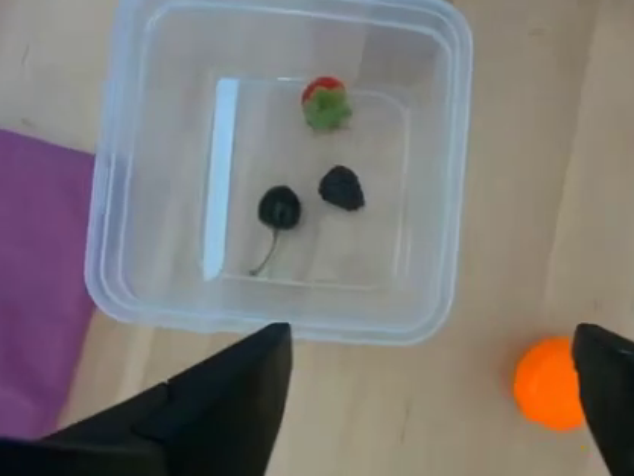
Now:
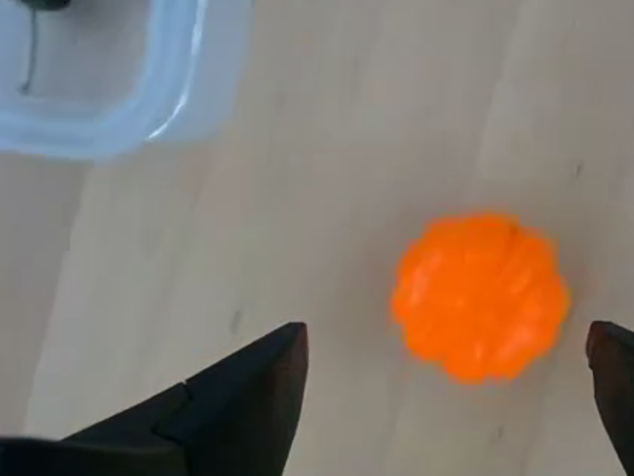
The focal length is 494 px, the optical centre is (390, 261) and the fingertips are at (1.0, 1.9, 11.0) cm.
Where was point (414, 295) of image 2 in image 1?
[532, 386]
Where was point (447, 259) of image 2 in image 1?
[550, 365]
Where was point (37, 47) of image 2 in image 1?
[273, 251]
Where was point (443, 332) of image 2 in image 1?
[551, 405]
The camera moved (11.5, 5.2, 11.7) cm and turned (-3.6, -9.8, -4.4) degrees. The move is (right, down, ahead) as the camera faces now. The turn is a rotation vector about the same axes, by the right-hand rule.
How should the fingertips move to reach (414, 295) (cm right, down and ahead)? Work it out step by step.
In image 1: (532, 386)
Lens distortion: small
Corrected for the turn = (532, 386) rotated by (3.6, 9.8, 4.4) degrees = (616, 375)
Shift in x = 616 - 414 = 202 px
Pixels from centre = 616 - 390 = 226 px
Depth = (focal length × move right - pixels from centre × move ahead) / shift = (494 × 11.5 - 226 × 11.7) / 202 = (5681 - 2644.2) / 202 = 3036.8 / 202 = 15.0 cm
Right of the camera = (x - centre x) × depth / focal length = (414 - 390) × 15.0 / 494 = 0.7 cm
Down from the camera = (y - centre y) × depth / focal length = (295 - 261) × 15.0 / 494 = 1.0 cm
From the fingertips = (right, down, depth) - fingertips = (0.7, 1.0, 15.0) - (1.0, 1.9, 11.0) = (-0.3, -0.9, 4.0) cm
Between the fingers? no
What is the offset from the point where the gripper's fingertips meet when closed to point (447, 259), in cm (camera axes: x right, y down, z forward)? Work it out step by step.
In image 1: (550, 365)
Lens distortion: small
Corrected for the turn = (550, 365) rotated by (3.6, 9.8, 4.4) degrees = (639, 355)
Shift in x = 639 - 447 = 192 px
Pixels from centre = 639 - 390 = 249 px
Depth = (focal length × move right - pixels from centre × move ahead) / shift = (494 × 11.5 - 249 × 11.7) / 192 = (5681 - 2913.3) / 192 = 2767.7 / 192 = 14.4 cm
Right of the camera = (x - centre x) × depth / focal length = (447 - 390) × 14.4 / 494 = 1.7 cm
Down from the camera = (y - centre y) × depth / focal length = (259 - 261) × 14.4 / 494 = -0.1 cm
From the fingertips = (right, down, depth) - fingertips = (1.7, -0.1, 14.4) - (1.0, 1.9, 11.0) = (0.7, -2.0, 3.4) cm
Between the fingers? no
